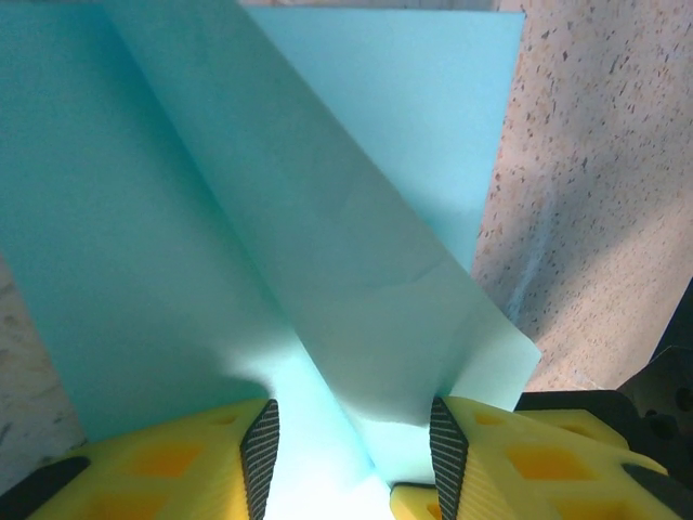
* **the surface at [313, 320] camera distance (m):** 0.08
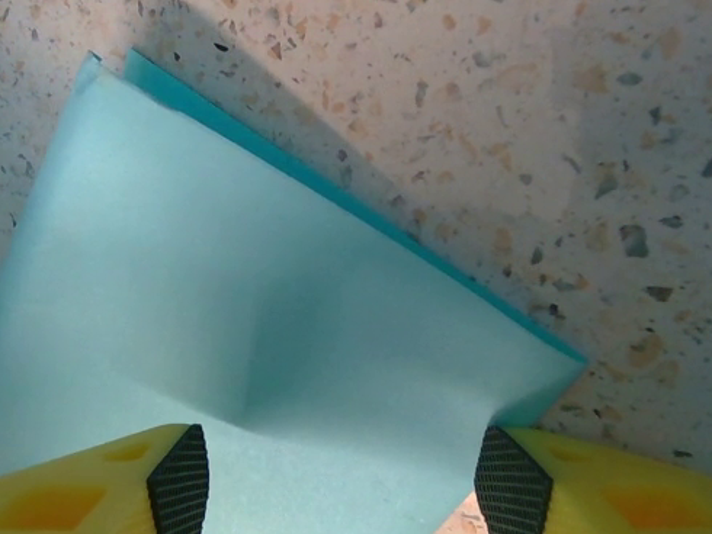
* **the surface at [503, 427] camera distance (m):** 0.09
